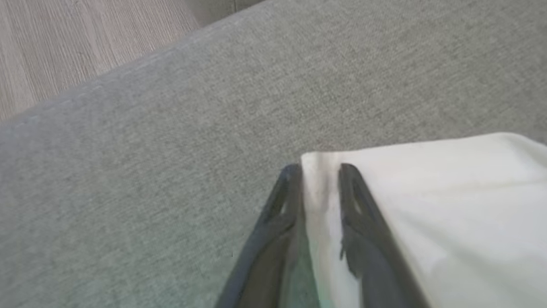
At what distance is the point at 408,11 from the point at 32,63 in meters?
0.575

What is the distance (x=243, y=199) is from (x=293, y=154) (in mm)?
22

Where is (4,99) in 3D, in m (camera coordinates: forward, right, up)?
(0.515, -0.388, 0.079)

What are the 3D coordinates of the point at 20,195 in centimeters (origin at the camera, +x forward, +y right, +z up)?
(11.5, -8.1, -1.3)

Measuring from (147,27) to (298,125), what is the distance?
48.5cm

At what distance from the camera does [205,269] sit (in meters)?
0.100

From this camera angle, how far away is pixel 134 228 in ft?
0.353

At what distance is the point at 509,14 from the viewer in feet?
0.361

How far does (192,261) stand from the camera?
0.102 metres

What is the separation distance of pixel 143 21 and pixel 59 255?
0.489 metres

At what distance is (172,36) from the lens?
511 millimetres

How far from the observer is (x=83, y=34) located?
1.711 ft

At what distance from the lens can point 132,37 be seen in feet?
1.691

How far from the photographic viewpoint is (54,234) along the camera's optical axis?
0.110 meters

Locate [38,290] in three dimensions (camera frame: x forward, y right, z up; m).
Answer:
(0.105, -0.069, -0.041)

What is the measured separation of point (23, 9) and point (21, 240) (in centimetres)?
58.0

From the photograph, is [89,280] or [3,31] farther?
[3,31]

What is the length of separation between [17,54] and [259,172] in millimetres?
581

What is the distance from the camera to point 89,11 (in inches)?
20.76
